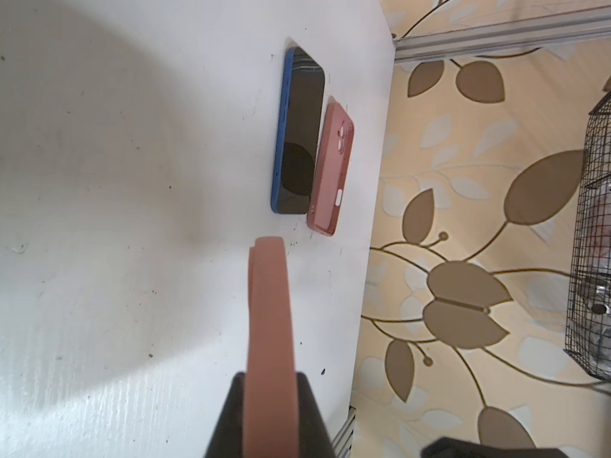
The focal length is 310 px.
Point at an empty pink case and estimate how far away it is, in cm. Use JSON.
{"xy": [333, 165], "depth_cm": 40.5}
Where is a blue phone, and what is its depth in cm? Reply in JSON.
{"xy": [296, 137], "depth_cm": 30.9}
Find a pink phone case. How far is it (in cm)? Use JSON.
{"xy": [267, 302], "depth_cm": 8.2}
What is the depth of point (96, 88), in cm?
15.2
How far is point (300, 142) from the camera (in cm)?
31.6
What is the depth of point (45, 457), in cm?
14.8
